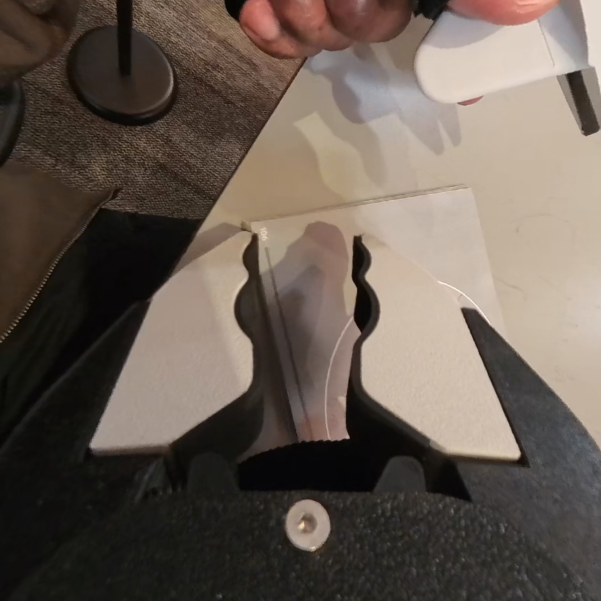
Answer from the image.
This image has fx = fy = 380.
The difference in camera distance, the surface at column 25, row 288 minus the surface at column 397, row 225, is 7 centimeters.
The thin brushed-metal plate at column 427, row 225 lies at roughly 18 centimeters from the camera.
The surface at column 25, row 288 lies at a distance from the thin brushed-metal plate at column 427, row 225 of about 25 centimeters.
